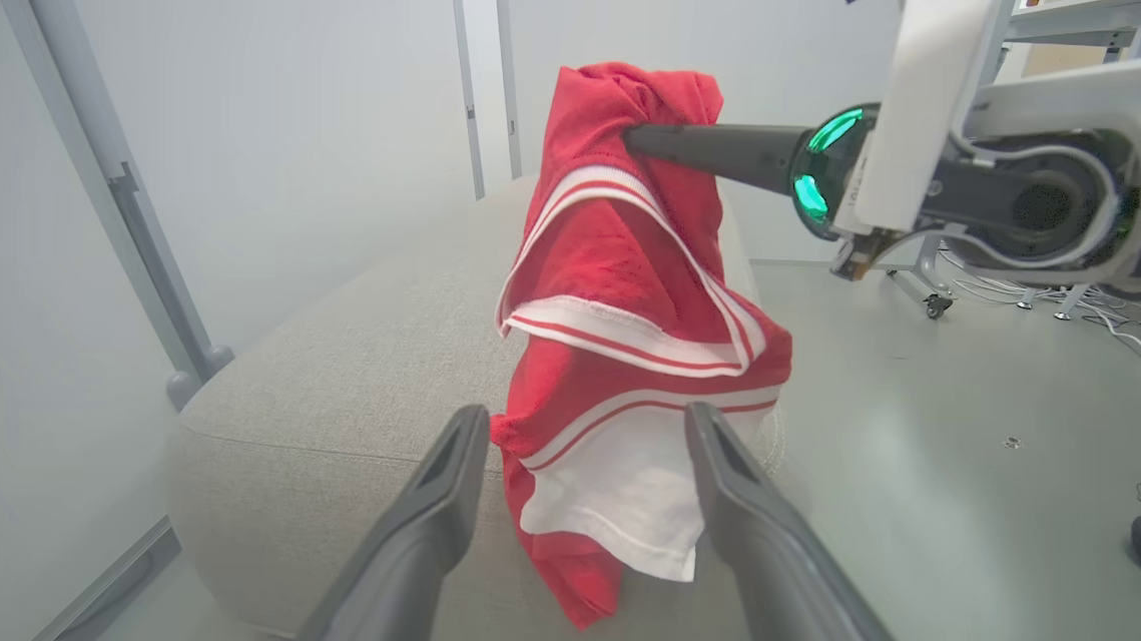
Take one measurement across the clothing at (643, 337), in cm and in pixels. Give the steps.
Physical size: about 24.3 cm
Edges: (632, 567), (657, 72)
Size in pixels = sqrt((657 - 632)^2 + (567 - 72)^2) = 496 px
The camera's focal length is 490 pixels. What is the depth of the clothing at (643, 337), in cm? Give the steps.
Distance = focal length * physical size / size in pixels = 490 * 24.3 / 496 = 24.0 cm
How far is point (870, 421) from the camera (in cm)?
93.6
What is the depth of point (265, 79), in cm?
74.4
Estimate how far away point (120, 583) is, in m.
0.65
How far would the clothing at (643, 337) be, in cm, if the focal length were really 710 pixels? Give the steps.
Distance = focal length * physical size / size in pixels = 710 * 24.3 / 496 = 34.8 cm
